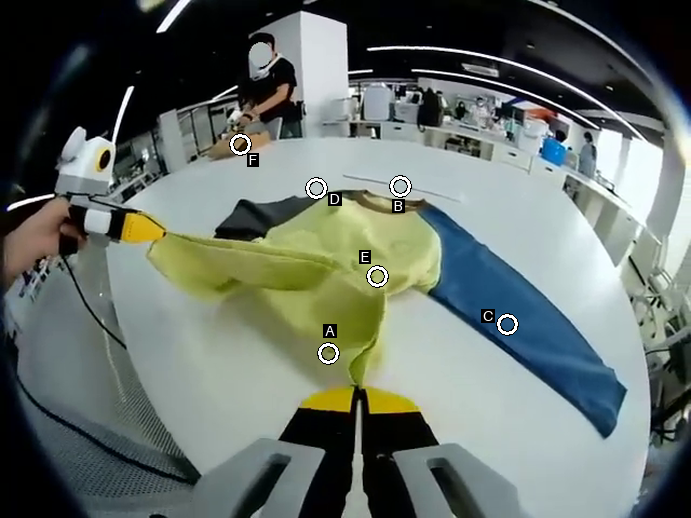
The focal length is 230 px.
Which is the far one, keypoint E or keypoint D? keypoint D
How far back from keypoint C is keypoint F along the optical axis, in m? 0.786 m
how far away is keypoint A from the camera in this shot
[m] 0.188 m
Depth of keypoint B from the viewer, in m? 0.470 m
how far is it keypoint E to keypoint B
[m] 0.313 m
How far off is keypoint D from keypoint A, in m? 0.395 m
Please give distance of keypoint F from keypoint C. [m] 1.370 m
